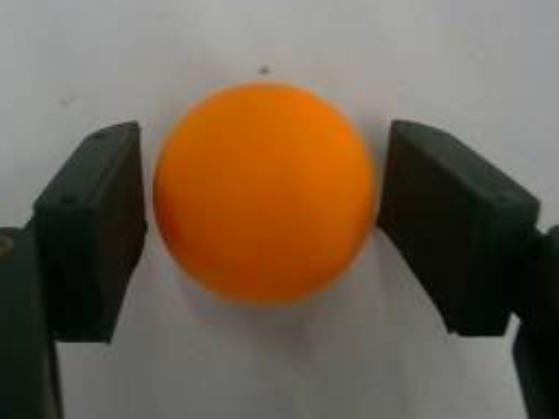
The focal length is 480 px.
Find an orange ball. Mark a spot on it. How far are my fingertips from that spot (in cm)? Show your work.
Where the fingertips would meet: pixel (268, 195), depth ≈ 11.2 cm
Orange ball: pixel (265, 193), depth ≈ 7.7 cm
Ahead = object depth - fingertip depth = 7.7 - 11.2 = -3.5 cm
Right of the fingertips ≈ -0.3 cm
Down from the fingertips ≈ -0.2 cm
Total distance = sqrt(ahead^2 + right^2 + down^2) = sqrt((-3.5)^2 + (-0.3)^2 + (-0.2)^2) = 3.5 cm
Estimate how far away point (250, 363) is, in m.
0.107
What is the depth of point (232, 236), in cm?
7.8
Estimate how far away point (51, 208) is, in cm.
6.7
